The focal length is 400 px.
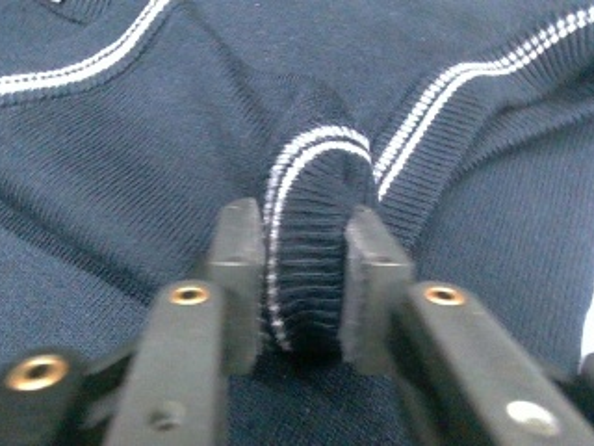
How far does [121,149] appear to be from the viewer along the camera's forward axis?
14.0 centimetres

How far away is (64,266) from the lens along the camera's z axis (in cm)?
11.2

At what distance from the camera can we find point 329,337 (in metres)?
0.097

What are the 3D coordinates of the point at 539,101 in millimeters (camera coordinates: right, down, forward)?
(98, -49, 172)

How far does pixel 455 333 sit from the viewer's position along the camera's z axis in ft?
0.211

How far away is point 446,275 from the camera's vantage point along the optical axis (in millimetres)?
127

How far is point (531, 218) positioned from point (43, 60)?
0.638ft

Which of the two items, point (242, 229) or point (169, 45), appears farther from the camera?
point (169, 45)

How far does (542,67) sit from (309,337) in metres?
0.149

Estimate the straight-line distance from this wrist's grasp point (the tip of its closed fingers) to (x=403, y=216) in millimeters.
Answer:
35

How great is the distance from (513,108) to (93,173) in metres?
0.162

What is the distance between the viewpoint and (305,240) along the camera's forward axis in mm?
95

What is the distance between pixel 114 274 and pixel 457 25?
18.1 centimetres

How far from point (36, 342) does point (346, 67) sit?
148mm

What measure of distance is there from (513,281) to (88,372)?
117mm

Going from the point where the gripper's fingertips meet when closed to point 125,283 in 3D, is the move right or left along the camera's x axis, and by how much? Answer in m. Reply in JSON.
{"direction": "left", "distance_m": 0.047}

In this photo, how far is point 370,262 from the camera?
0.078m

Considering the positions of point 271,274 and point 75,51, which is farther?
point 75,51

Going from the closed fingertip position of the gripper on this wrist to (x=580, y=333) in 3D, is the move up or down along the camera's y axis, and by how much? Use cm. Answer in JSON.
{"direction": "down", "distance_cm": 2.3}

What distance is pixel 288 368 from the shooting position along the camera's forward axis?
99mm

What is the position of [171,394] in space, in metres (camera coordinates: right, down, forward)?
(-0.016, 0.022, 0.049)

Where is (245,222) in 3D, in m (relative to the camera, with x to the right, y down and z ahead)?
(-0.012, 0.000, 0.093)

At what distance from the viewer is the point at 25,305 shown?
0.336 ft

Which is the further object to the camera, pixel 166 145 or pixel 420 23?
pixel 420 23

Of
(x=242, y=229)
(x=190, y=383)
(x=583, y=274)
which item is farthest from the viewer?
(x=583, y=274)

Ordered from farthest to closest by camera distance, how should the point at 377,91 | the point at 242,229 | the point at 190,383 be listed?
the point at 377,91
the point at 242,229
the point at 190,383

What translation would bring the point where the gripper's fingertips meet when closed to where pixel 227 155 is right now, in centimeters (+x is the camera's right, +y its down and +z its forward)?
(-2.3, -3.0, 2.7)
